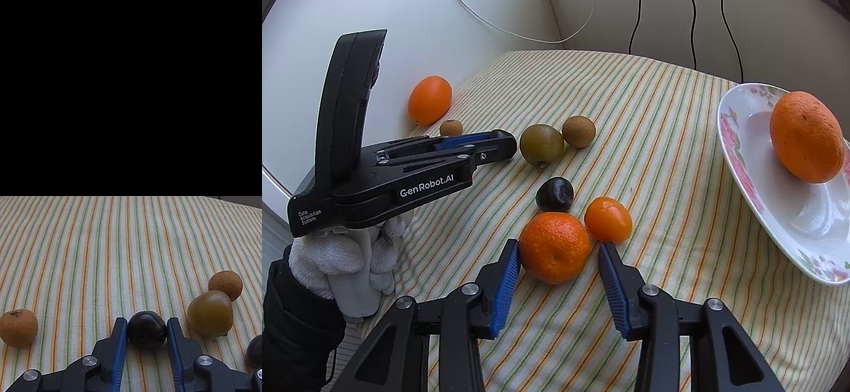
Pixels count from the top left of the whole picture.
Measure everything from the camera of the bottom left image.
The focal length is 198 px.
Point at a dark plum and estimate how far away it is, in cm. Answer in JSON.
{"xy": [146, 331], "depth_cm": 11.0}
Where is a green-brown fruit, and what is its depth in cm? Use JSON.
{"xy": [210, 313], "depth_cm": 11.6}
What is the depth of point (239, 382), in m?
0.067
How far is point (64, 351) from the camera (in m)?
0.108
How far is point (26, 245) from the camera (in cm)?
15.7
